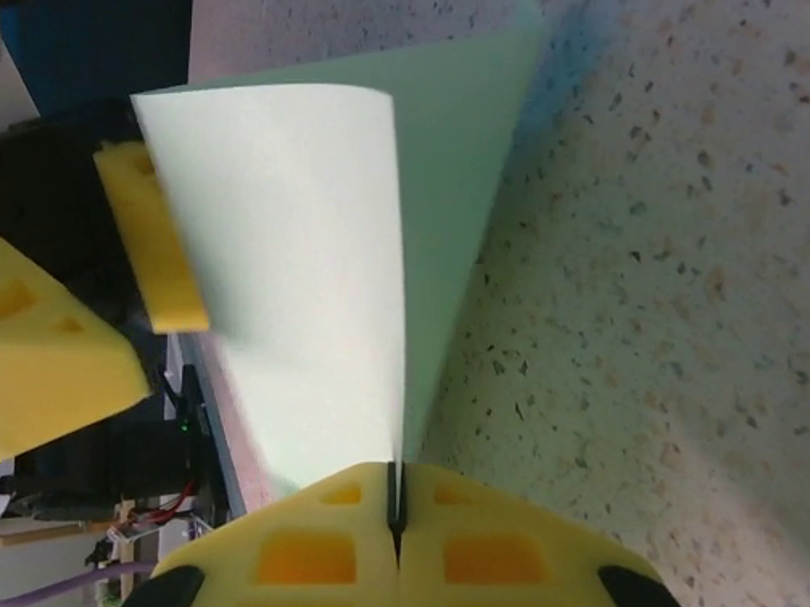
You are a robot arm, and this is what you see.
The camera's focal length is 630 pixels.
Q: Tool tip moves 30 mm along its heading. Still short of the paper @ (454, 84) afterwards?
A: yes
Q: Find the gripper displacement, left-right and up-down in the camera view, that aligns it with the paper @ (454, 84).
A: 11 mm right and 49 mm up
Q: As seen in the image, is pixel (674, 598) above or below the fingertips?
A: below
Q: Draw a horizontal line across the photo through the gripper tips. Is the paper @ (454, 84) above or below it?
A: above
